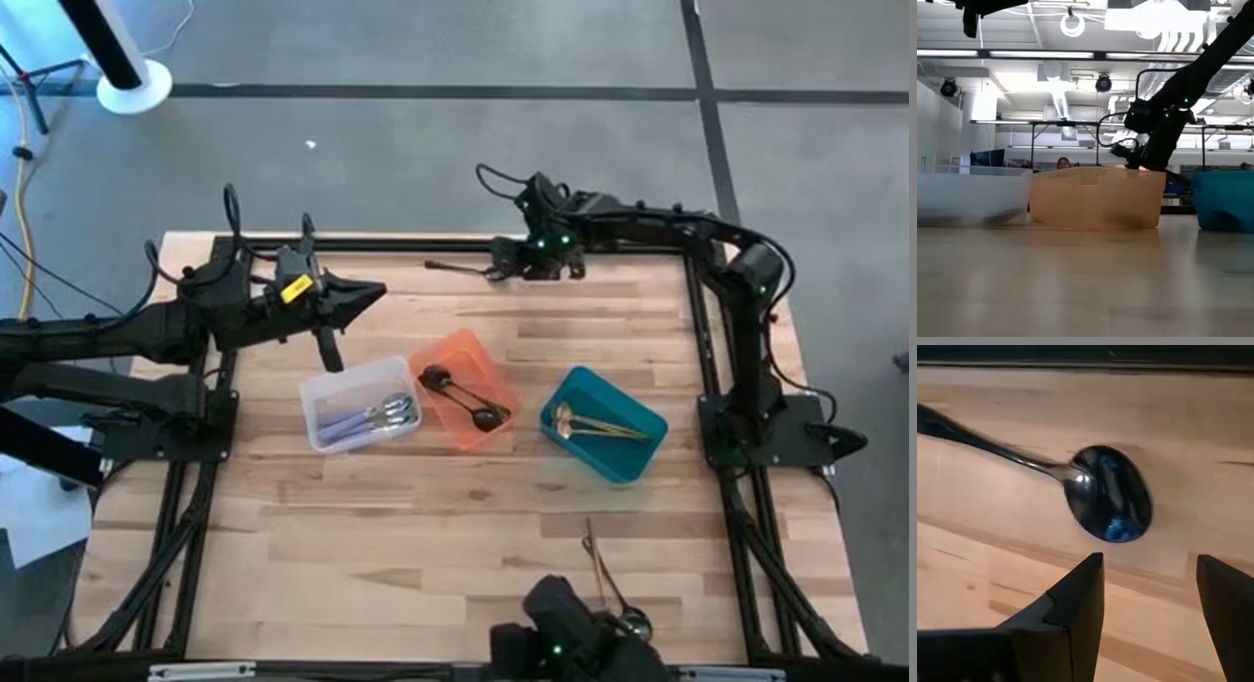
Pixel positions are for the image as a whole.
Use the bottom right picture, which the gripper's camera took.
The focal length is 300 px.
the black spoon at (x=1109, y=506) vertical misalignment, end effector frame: up 1.4 cm
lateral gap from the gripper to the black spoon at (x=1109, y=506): left 1.9 cm
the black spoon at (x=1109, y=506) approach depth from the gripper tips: 2.3 cm
